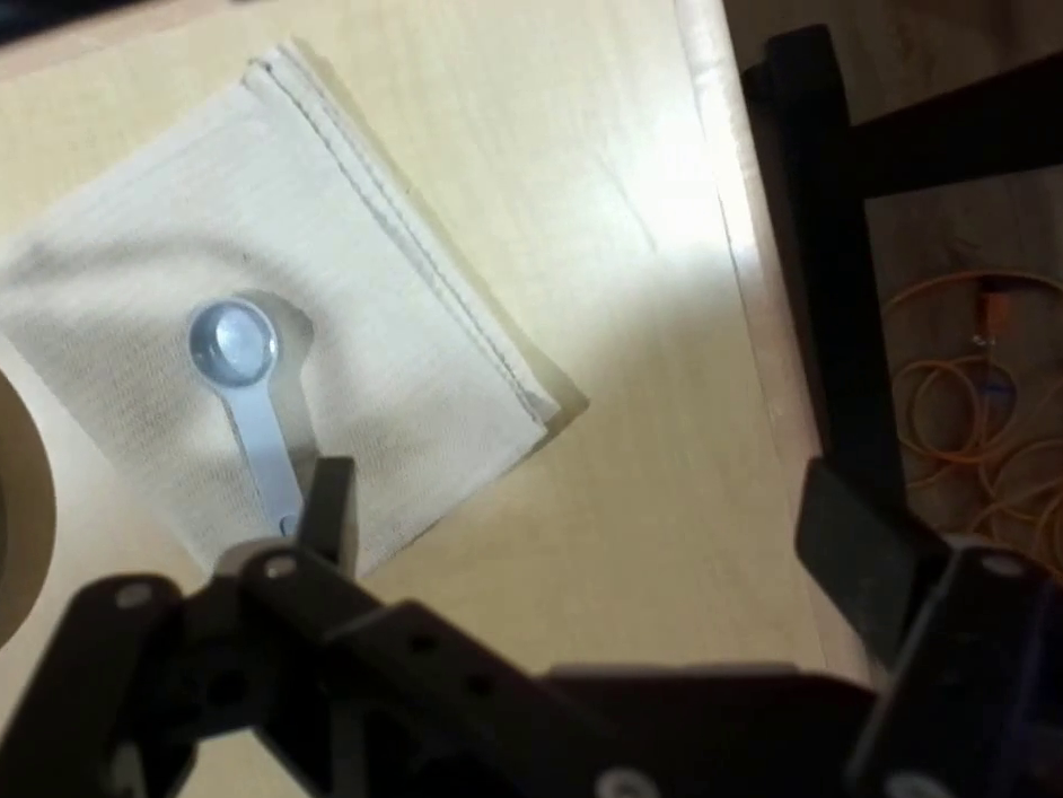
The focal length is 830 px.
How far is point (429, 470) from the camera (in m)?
0.39
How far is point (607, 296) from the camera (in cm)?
39.2
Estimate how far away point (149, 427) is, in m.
0.39
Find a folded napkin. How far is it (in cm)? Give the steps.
Pixel: (401, 383)
Edges: (132, 157), (422, 532)
Span in pixels = √((422 - 132)² + (532 - 157)²) = 474 px
True span ≈ 21.7 cm
Depth = focal length × true span / span in pixels = 830 × 21.7 / 474 = 38.0 cm
